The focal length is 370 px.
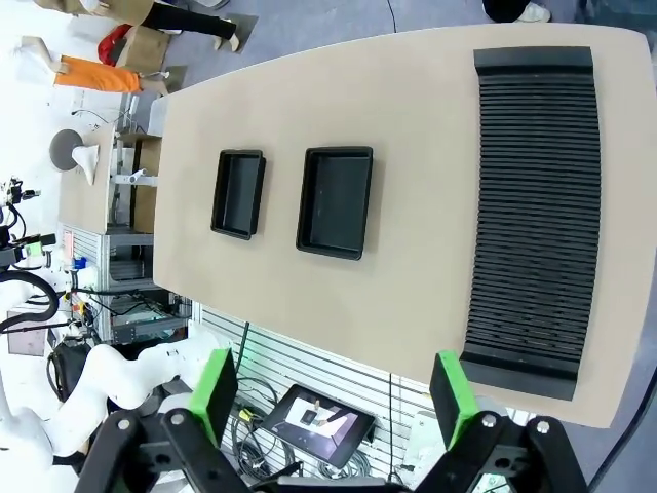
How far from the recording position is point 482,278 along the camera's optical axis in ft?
1.620

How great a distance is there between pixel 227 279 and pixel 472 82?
0.669m

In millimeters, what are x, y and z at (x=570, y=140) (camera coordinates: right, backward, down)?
(330, -405, -158)

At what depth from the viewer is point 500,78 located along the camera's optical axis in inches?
17.78

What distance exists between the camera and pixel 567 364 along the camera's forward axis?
0.416 meters

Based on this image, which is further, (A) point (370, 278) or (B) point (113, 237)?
(B) point (113, 237)

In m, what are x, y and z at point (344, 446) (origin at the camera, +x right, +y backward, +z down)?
(0.036, -0.732, 0.416)

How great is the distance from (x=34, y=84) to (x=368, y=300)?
3591 millimetres

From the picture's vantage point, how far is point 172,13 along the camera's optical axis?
66.86 inches

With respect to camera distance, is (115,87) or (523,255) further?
(115,87)

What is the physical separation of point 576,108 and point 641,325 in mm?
313

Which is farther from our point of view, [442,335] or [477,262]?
[442,335]

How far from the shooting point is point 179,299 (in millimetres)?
2394

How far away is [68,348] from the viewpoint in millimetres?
1698

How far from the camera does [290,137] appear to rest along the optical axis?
28.30 inches

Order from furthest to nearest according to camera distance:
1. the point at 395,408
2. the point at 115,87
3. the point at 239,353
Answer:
the point at 115,87
the point at 239,353
the point at 395,408

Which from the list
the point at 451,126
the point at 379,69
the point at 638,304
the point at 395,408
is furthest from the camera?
the point at 395,408

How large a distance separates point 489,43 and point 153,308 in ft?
8.375

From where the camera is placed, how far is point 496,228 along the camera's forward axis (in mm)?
478

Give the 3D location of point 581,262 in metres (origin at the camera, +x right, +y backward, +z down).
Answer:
(0.339, -0.409, 0.008)

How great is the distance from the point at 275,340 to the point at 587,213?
2.591ft

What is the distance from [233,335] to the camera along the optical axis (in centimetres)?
105.3

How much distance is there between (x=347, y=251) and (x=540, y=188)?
33.5 cm
